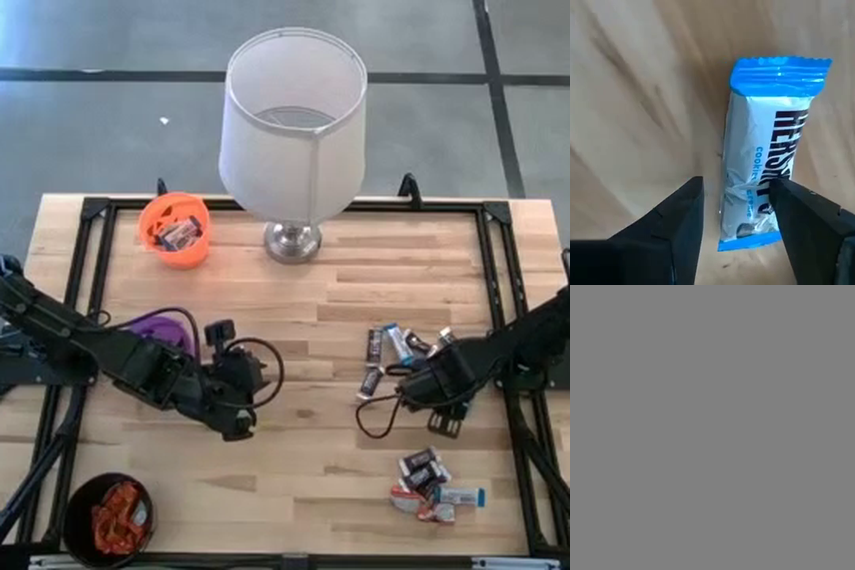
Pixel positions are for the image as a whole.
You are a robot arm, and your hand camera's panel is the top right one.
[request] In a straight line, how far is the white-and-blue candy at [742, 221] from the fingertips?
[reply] About 1.6 cm.
